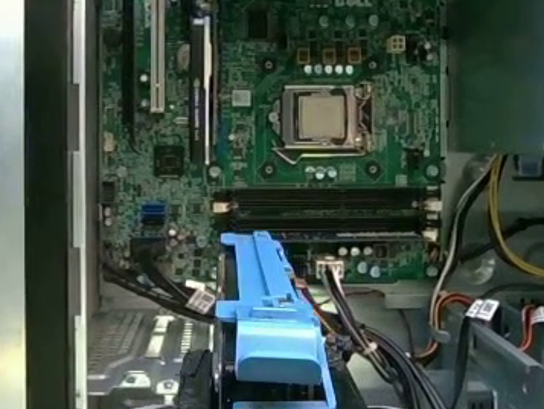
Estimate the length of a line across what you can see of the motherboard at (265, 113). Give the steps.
True size ≈ 24.4 cm
Edges: (103, 112), (441, 115)
Apparent size = √((441 − 103)² + (115 − 112)²) = 338 px
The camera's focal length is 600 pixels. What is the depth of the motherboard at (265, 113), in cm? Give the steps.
Distance = focal length × true size ÷ apparent size = 600 × 24.4 ÷ 338 = 43.3 cm
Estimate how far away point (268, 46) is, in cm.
43.3
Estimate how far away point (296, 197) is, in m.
0.429
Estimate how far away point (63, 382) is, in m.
0.274
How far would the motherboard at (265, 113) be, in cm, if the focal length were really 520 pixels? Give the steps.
Distance = focal length × true size ÷ apparent size = 520 × 24.4 ÷ 338 = 37.5 cm
